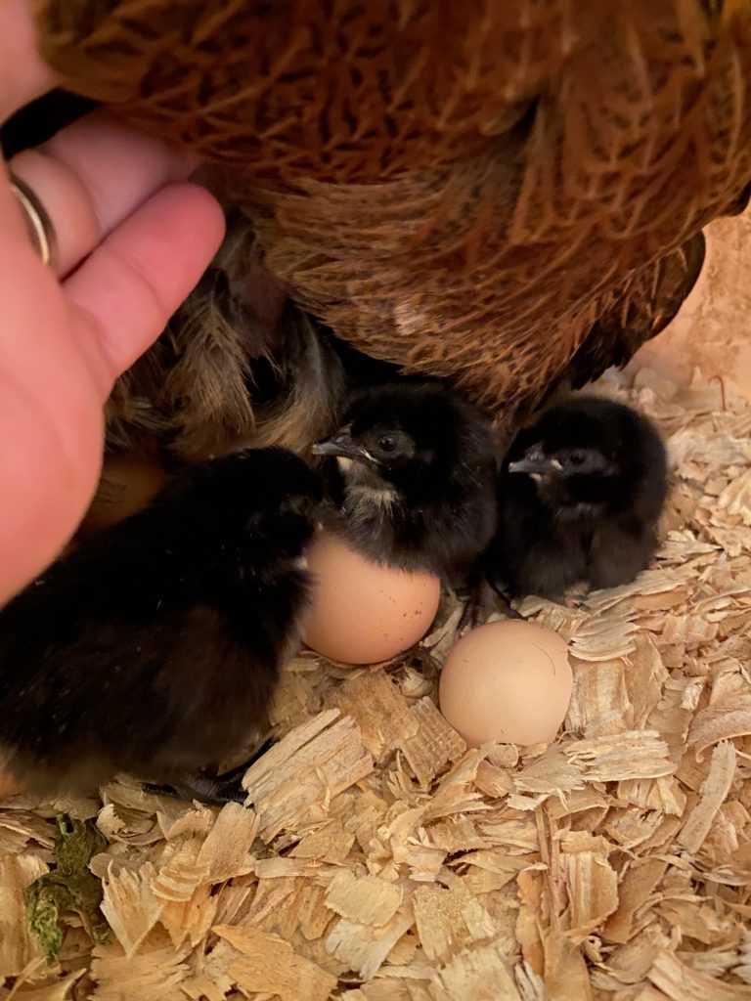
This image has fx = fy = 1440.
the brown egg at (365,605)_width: 3.7 cm
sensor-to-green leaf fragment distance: 39.0 cm
